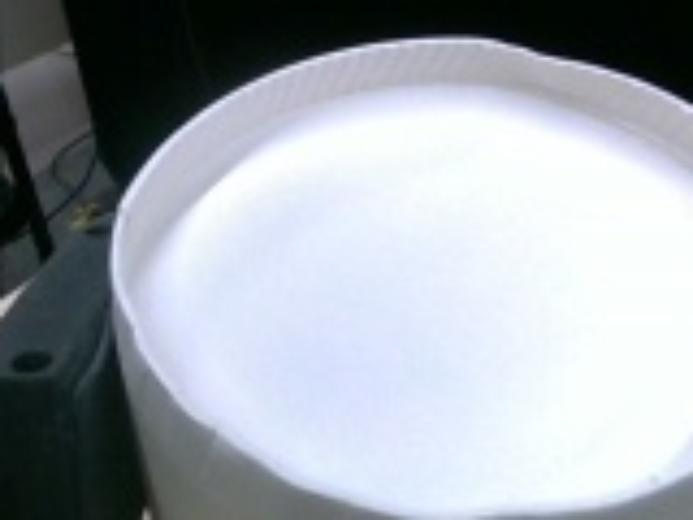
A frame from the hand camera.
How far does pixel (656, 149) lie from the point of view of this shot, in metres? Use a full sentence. From where the picture was taken, pixel (656, 149) is about 0.091 metres away.
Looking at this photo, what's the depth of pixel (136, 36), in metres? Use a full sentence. From the lens, pixel (136, 36) is about 1.511 metres away.
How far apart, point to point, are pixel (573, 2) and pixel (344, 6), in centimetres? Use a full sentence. The straight-line distance between pixel (573, 2) and pixel (344, 6) is 30.3 centimetres.
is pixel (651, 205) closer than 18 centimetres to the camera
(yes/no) yes
